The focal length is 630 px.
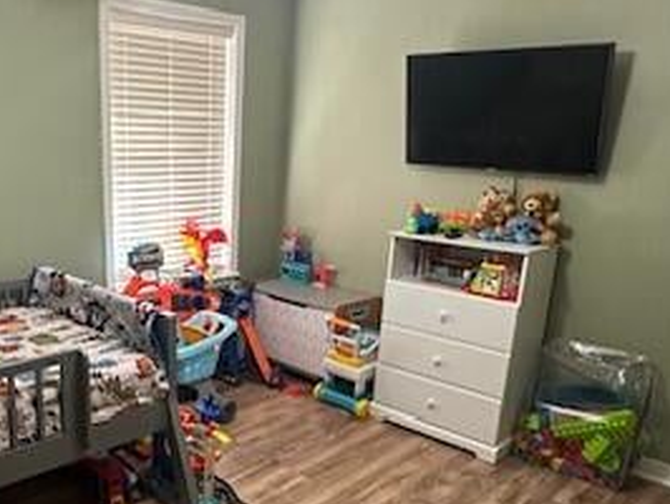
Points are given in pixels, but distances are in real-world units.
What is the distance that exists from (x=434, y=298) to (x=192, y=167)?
157 cm

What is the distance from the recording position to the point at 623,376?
3.13 meters

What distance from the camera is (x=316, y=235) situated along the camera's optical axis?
13.6 ft

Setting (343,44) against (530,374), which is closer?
(530,374)

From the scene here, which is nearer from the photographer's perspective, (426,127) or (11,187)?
(11,187)

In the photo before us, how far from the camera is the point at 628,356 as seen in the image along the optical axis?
10.2ft

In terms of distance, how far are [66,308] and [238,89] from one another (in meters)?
1.75

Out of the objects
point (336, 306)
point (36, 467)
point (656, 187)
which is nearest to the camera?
point (36, 467)

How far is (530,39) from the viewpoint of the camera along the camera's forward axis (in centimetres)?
329

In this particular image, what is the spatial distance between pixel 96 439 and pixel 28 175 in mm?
1421

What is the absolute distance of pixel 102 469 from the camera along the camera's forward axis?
7.63 feet

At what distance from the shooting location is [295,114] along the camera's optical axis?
4152 mm

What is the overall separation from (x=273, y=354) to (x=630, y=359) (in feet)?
6.05

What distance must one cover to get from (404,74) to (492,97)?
0.59 meters

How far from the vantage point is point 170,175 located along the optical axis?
140 inches

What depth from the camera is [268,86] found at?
401cm

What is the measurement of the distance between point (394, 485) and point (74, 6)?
2.62 meters

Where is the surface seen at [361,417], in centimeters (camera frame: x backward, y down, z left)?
(-341, 90, -11)

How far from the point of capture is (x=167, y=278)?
3523mm

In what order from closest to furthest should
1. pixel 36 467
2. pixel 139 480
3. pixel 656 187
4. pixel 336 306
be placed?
pixel 36 467, pixel 139 480, pixel 656 187, pixel 336 306

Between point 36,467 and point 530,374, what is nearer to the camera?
point 36,467

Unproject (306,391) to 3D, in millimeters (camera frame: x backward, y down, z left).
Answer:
(-3686, 833, 203)

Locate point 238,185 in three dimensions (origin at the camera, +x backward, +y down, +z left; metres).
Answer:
(-3.93, -0.40, 0.64)
